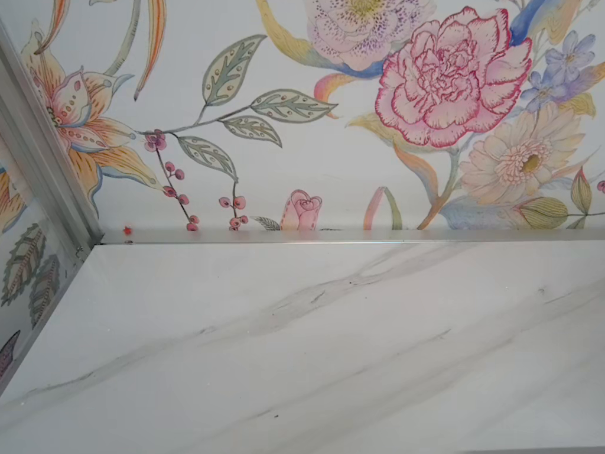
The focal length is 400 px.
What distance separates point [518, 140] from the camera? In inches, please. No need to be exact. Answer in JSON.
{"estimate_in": 18}
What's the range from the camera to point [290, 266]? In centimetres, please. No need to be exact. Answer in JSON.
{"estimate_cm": 45}
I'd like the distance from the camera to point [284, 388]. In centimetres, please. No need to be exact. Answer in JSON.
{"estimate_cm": 34}
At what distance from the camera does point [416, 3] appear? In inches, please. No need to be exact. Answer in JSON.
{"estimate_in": 15}
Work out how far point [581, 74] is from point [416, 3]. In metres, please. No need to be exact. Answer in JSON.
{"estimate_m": 0.19}
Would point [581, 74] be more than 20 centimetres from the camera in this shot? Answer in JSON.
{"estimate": true}
